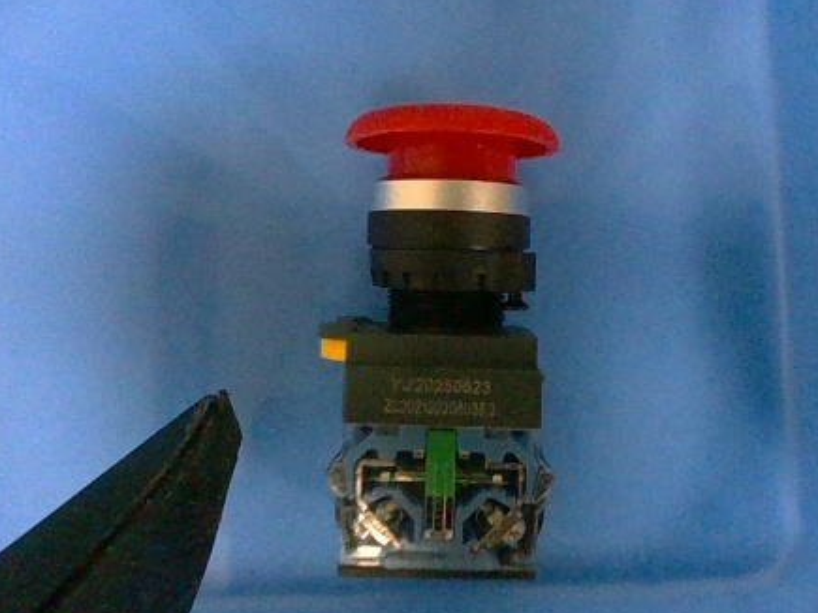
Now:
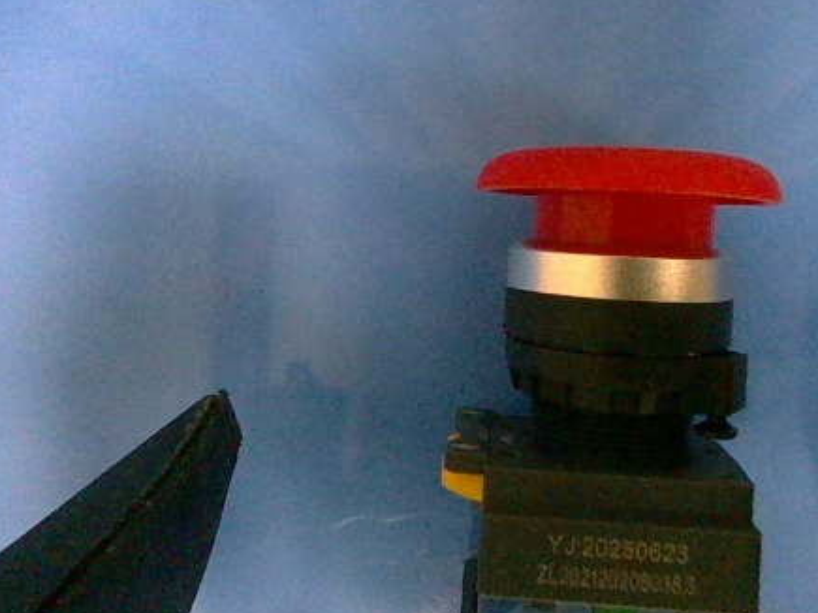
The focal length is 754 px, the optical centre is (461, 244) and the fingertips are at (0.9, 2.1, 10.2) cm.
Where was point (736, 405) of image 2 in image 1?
[527, 287]
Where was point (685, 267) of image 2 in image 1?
[492, 188]
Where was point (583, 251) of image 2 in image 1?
[420, 177]
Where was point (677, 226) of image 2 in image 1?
[487, 160]
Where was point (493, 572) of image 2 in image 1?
[353, 406]
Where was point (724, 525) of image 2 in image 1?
[517, 366]
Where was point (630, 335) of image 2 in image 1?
[451, 234]
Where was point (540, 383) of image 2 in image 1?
[389, 275]
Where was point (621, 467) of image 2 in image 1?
[445, 330]
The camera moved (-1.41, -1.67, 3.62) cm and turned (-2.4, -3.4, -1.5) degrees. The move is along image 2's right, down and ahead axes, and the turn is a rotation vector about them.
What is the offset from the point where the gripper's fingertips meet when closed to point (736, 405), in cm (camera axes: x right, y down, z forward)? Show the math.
In image 1: (527, 287)
Lens distortion: small
Without the rotation = (527, 287) rotated by (2.4, 3.4, 1.5) degrees = (571, 258)
Disparity in x = 571 - 736 = -165 px
Pixels from centre = 571 - 461 = 110 px
Depth = (focal length * move right - pixels from centre * move ahead) / disparity = (754 * (-1.41) - 110 * 3.62) / (-165) = (-1063.14 - 398.2) / (-165) = -1461.34 / (-165) = 8.9 cm
Right of the camera = (x - centre x) * depth / focal length = (736 - 461) * 8.9 / 754 = 3.2 cm
Down from the camera = (y - centre y) * depth / focal length = (405 - 244) * 8.9 / 754 = 1.9 cm
From the fingertips = (right, down, depth) - fingertips = (3.2, 1.9, 8.9) - (0.9, 2.1, 10.2) = (2.3, -0.2, -1.3) cm
Between the fingers? maybe
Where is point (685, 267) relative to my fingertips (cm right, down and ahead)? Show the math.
In image 1: (492, 188)
Lens distortion: small
Without the rotation = (492, 188) rotated by (2.4, 3.4, 1.5) degrees = (539, 157)
Disparity in x = 539 - 685 = -146 px
Pixels from centre = 539 - 461 = 78 px
Depth = (focal length * move right - pixels from centre * move ahead) / disparity = (754 * (-1.41) - 78 * 3.62) / (-146) = (-1063.14 - 282.36) / (-146) = -1345.5 / (-146) = 9.2 cm
Right of the camera = (x - centre x) * depth / focal length = (685 - 461) * 9.2 / 754 = 2.7 cm
Down from the camera = (y - centre y) * depth / focal length = (267 - 244) * 9.2 / 754 = 0.3 cm
From the fingertips = (right, down, depth) - fingertips = (2.7, 0.3, 9.2) - (0.9, 2.1, 10.2) = (1.8, -1.8, -1.0) cm
Between the fingers? no
